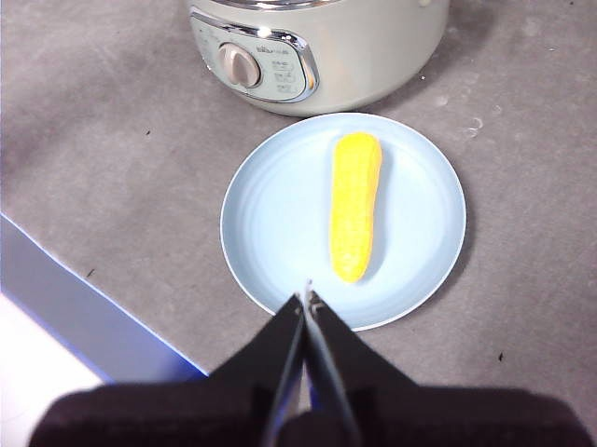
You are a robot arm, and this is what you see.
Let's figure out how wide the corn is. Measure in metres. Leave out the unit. 0.033
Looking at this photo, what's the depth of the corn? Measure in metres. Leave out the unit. 0.344
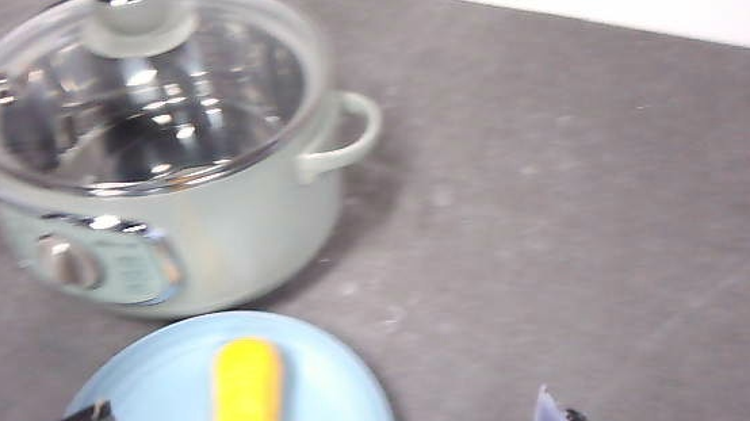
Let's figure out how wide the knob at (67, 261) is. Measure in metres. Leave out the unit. 0.038
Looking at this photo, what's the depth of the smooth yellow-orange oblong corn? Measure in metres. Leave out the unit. 0.369
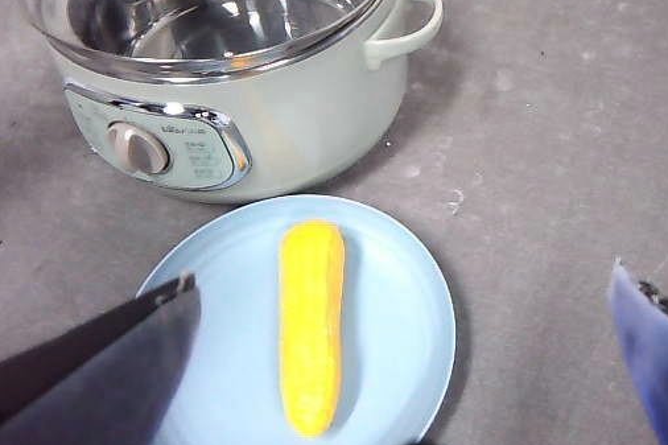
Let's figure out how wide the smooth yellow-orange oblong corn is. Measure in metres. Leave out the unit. 0.034
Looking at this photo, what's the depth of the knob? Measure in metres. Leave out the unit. 0.360
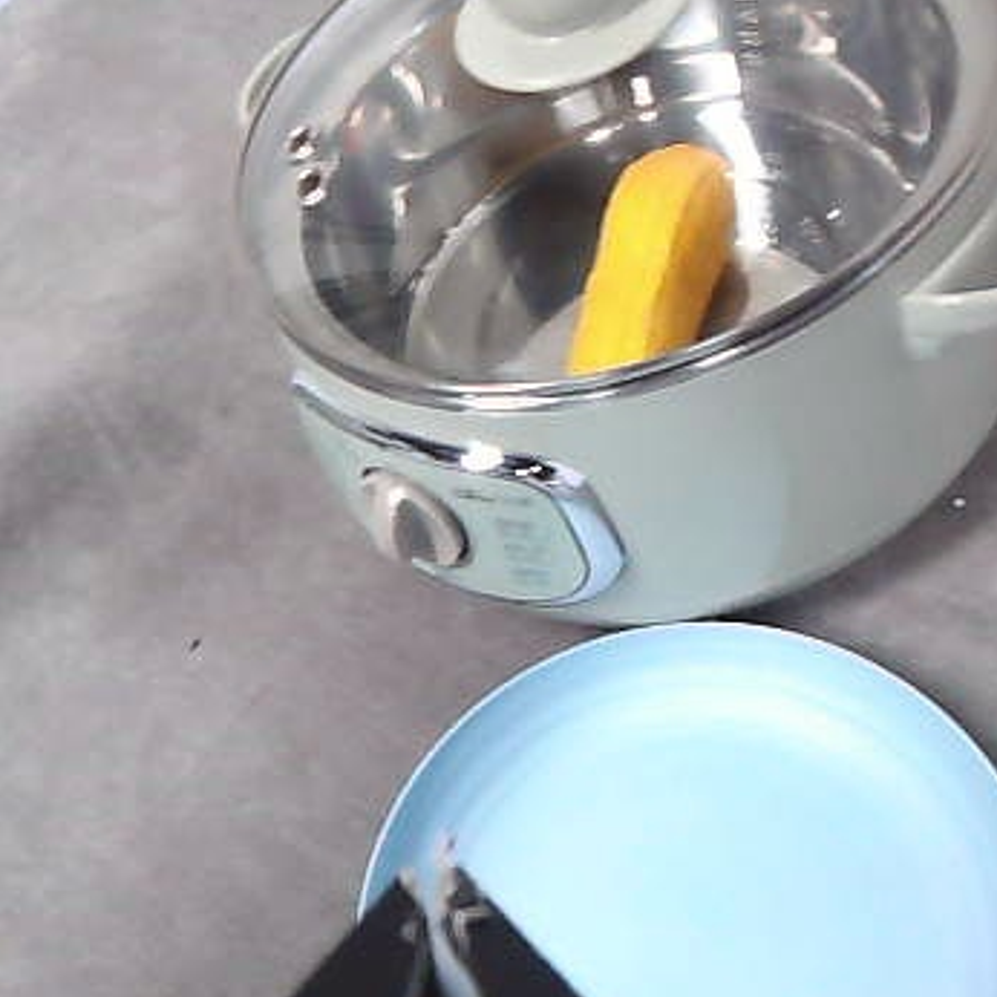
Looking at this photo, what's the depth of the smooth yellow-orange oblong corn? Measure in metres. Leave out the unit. 0.419
